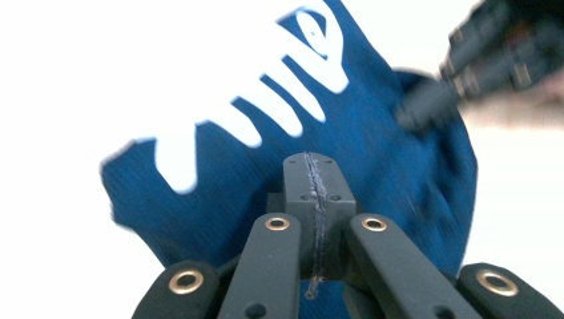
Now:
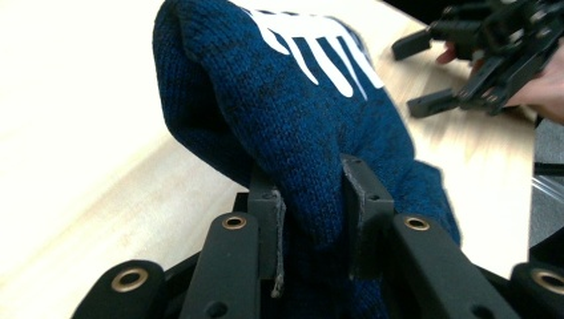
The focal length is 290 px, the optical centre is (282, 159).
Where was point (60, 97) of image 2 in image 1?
[37, 98]
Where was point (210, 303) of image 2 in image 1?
on the gripper
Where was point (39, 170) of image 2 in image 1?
[10, 172]
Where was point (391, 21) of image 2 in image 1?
out of view
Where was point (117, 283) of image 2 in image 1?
on the gripper
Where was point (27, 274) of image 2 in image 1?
out of view
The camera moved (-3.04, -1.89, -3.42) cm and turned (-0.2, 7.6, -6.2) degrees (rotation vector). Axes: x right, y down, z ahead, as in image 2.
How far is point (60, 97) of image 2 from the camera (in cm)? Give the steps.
Same point in image 1: (37, 98)
Lens distortion: small
With the camera's turn undone = (37, 98) rotated by (0.2, -7.6, 6.2) degrees = (-28, 57)
Disparity in x = -28 - 60 = -88 px
Pixels from centre = -28 - 282 = -310 px
Depth = (focal length · move right - pixels from centre · move ahead) / disparity = (290 · (-3.04) - (-310) · (-3.42)) / (-88) = (-881.6 - 1060.2) / (-88) = -1941.8 / (-88) = 22.1 cm
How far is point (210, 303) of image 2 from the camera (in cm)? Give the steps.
Same point in image 1: it moves with the camera, so can't triangulate
Depth ≈ 4.8 cm
